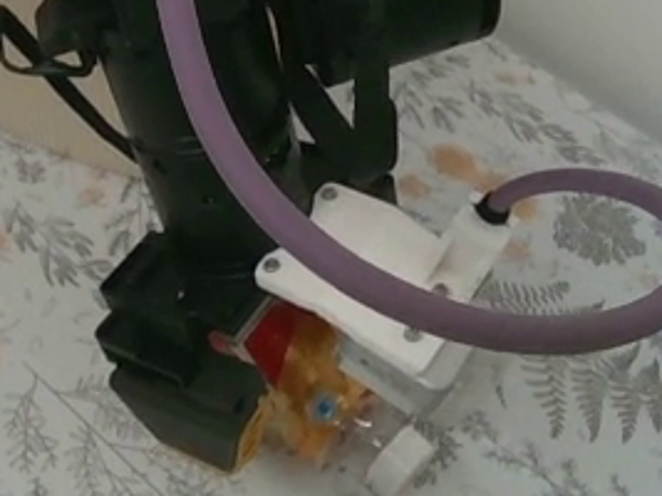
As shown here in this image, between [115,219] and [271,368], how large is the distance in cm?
19.4

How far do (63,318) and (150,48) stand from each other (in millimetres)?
272

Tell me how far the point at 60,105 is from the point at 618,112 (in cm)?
42.1

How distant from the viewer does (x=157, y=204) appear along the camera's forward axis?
0.338 meters

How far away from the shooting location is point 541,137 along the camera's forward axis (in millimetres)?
661

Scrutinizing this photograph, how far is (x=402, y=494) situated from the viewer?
47.6 centimetres

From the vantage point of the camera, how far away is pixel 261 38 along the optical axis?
0.294m

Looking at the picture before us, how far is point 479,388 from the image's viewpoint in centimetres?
52.2

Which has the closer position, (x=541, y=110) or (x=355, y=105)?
(x=355, y=105)

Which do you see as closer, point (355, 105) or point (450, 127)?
point (355, 105)

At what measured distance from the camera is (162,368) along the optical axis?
1.176 ft

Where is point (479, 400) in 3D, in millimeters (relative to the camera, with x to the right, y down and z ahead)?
(76, 79, 518)

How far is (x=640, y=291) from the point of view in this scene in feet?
1.922

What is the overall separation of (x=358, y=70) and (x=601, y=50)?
1.555ft

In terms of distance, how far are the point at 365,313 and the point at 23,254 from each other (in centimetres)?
27.2

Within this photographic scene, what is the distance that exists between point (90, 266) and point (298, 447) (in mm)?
159

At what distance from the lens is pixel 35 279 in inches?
20.45

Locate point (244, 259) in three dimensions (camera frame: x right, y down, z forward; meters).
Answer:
(-0.031, 0.004, 0.347)

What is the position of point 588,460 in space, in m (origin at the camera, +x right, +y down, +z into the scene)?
(0.129, 0.107, 0.506)

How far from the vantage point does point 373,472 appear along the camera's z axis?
0.445 metres
